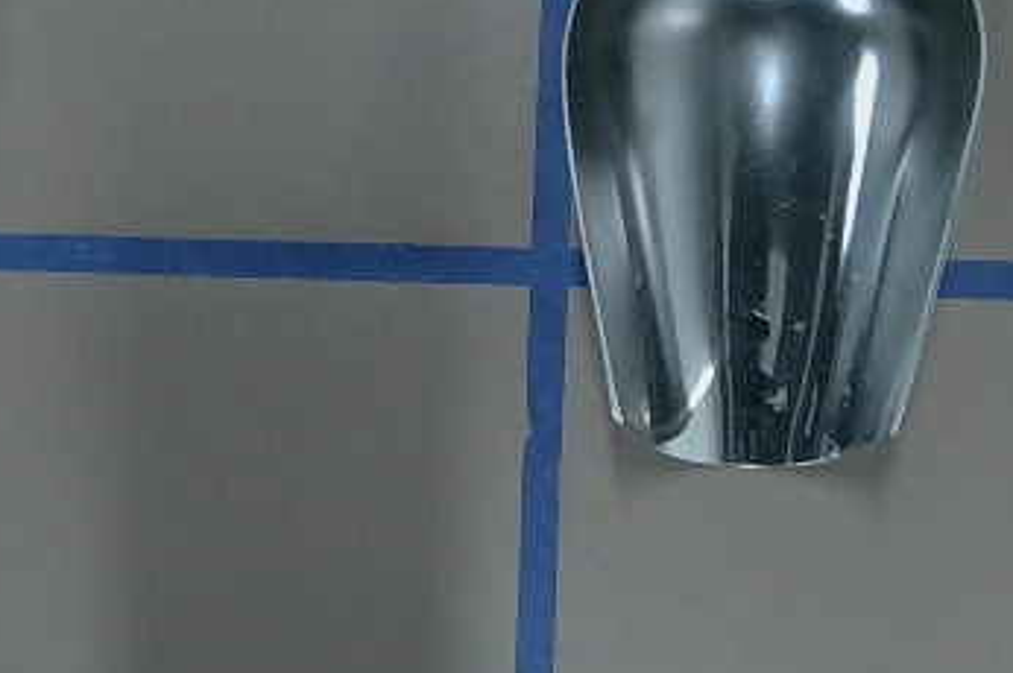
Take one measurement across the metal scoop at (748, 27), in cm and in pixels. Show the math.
Physical size ≈ 9.4 cm
Edge pixels: (569, 27), (982, 27)
Size in pixels = 982 − 569 = 413 px
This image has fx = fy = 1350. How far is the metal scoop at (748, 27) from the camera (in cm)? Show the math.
Distance from the camera = focal length × physical size ÷ size in pixels = 1350 × 9.4 ÷ 413 = 30.7 cm
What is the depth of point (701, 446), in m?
0.329
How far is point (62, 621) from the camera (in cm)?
35.5
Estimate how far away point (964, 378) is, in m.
0.348
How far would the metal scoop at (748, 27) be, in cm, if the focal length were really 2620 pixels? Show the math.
Distance from the camera = focal length × physical size ÷ size in pixels = 2620 × 9.4 ÷ 413 = 59.6 cm
